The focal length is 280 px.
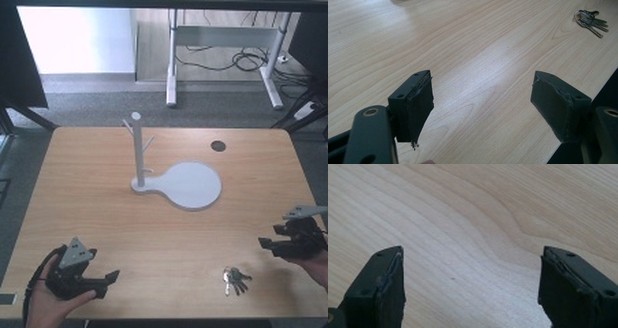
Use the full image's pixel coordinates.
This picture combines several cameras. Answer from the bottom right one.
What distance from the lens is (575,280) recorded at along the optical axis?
82 mm

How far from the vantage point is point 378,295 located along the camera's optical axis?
2.73 inches

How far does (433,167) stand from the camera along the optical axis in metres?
0.209

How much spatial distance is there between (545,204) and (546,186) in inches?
0.59

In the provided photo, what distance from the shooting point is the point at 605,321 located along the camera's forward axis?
0.072m

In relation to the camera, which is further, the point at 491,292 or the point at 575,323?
the point at 491,292

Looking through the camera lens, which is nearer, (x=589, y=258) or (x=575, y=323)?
(x=575, y=323)

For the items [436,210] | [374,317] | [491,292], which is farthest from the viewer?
[436,210]

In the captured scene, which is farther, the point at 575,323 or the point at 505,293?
the point at 505,293

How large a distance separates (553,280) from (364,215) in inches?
5.75

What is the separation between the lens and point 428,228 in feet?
0.621

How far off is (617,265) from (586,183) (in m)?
0.062

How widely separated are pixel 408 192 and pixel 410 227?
0.093 ft

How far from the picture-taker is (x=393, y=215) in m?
0.192

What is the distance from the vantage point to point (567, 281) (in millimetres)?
84

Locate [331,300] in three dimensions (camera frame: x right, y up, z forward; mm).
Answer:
(-89, -34, 168)

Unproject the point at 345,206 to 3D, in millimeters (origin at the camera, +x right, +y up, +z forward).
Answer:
(-92, 28, 194)

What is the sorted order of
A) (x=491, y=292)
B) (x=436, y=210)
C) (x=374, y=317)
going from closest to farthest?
(x=374, y=317) < (x=491, y=292) < (x=436, y=210)

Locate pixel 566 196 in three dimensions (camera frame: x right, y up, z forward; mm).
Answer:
(64, 35, 202)

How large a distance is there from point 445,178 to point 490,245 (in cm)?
6.2

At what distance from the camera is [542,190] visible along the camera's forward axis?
204mm

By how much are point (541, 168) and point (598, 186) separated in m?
0.041

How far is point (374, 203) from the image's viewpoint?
0.643 ft
